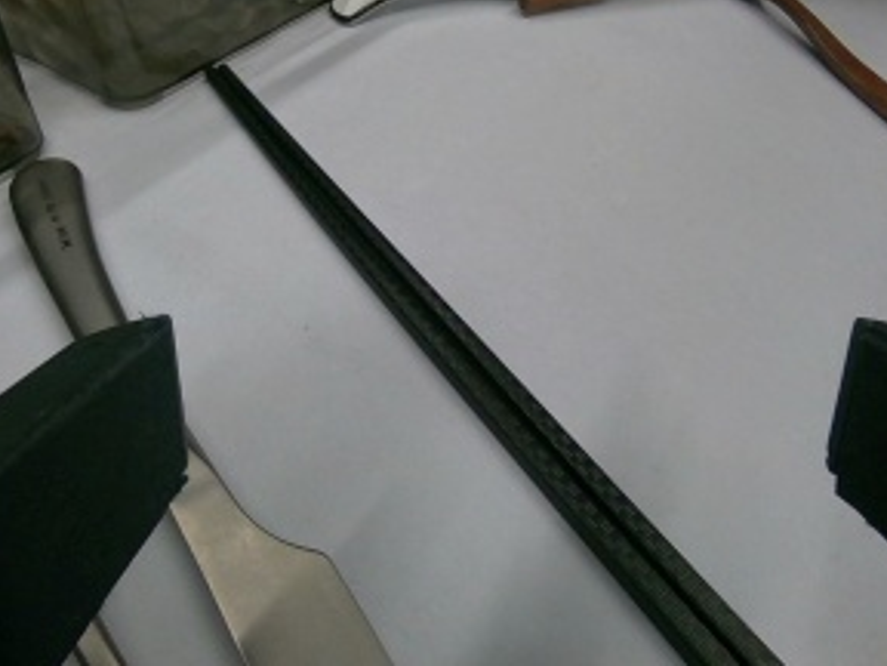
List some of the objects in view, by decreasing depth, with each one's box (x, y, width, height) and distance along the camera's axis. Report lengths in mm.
black chopstick: [206, 65, 573, 601]; 134 mm
silver metal knife: [9, 160, 382, 506]; 122 mm

